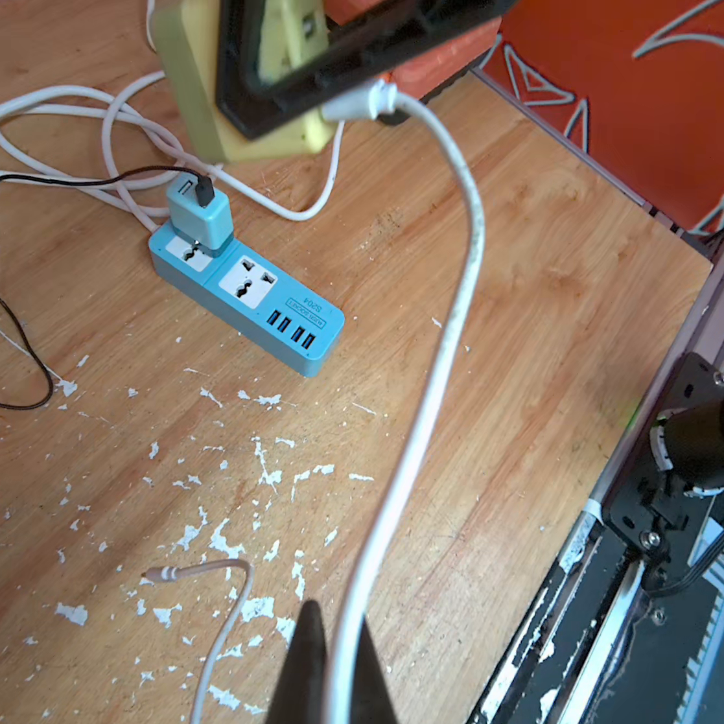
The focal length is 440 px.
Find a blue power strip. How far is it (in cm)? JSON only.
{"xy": [255, 297], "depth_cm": 33.3}
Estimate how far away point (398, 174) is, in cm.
44.5
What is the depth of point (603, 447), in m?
0.37
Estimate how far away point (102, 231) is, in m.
0.36
